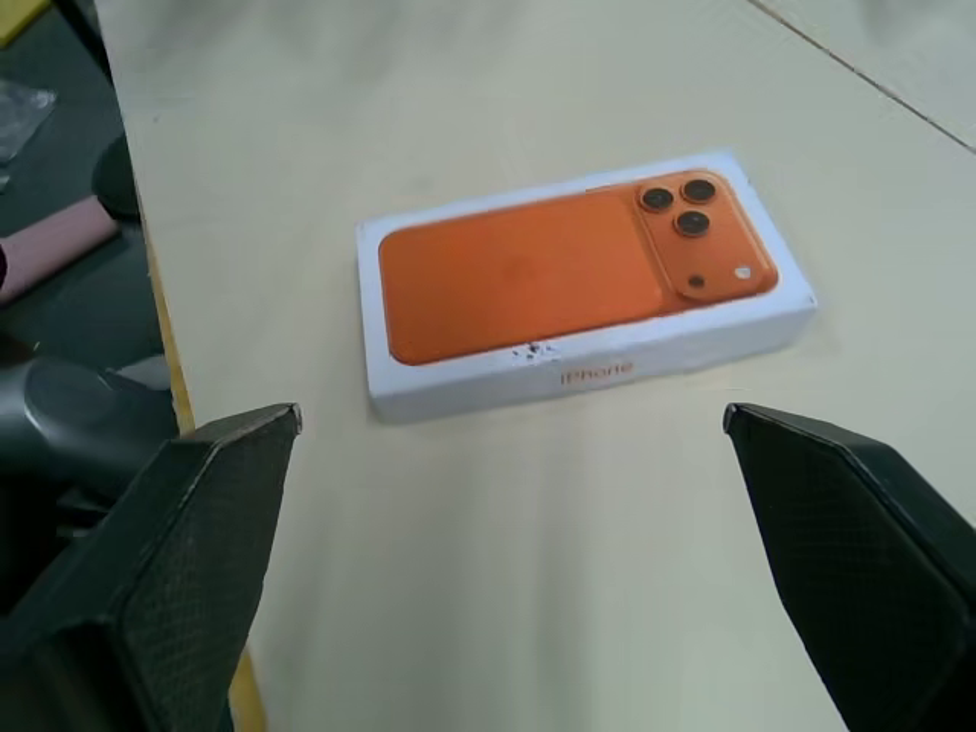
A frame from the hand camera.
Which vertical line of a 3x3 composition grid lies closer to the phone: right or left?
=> right
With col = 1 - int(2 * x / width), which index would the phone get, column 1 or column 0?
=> column 0
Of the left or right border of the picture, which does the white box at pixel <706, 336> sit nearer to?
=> right
